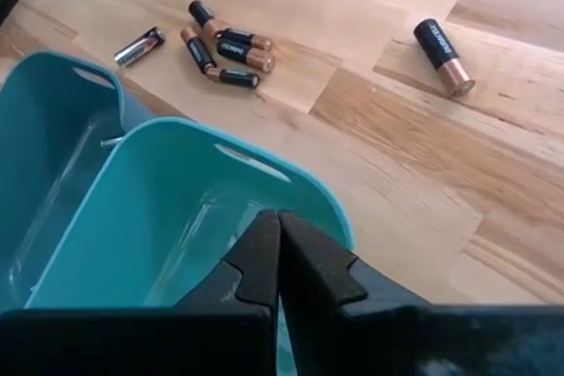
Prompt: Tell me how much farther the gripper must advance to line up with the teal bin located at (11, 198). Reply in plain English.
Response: The teal bin located at (11, 198) lies ahead of the gripper tips, along the gripper axis, by 0.193 m.

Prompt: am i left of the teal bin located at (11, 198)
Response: no

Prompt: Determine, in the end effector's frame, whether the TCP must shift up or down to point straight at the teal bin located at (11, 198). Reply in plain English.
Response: For pointing at the teal bin located at (11, 198), the required vertical shift in gripper coordinates is down.

